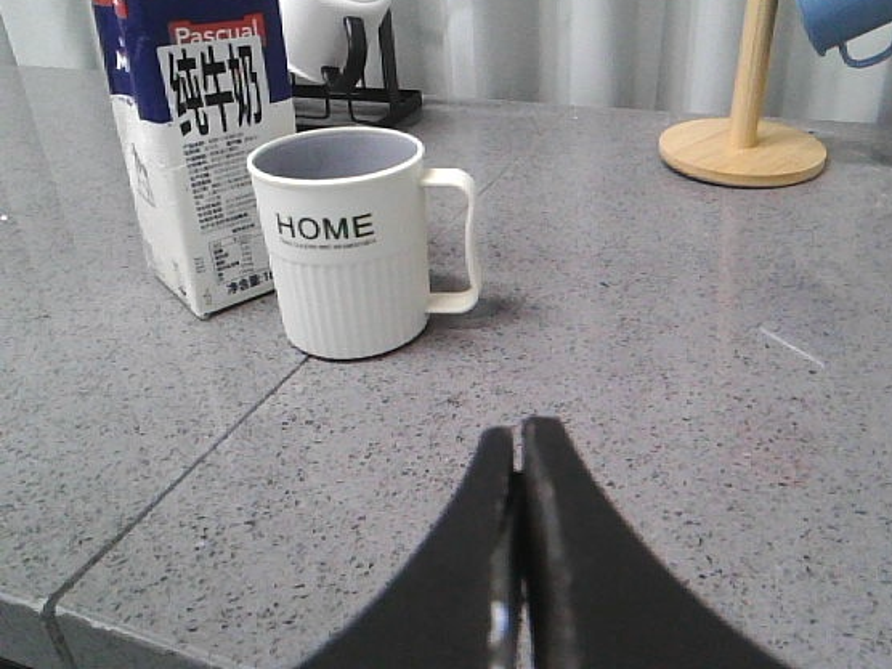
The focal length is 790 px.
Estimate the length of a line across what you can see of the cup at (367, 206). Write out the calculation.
Real span ≈ 11.4 cm
Opposite edges: (350, 128), (399, 345)
Apparent span = sqrt((399 - 350)^2 + (345 - 128)^2) = 222 px
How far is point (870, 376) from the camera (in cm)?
37.4
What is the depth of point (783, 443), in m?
0.333
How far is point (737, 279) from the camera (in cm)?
46.1
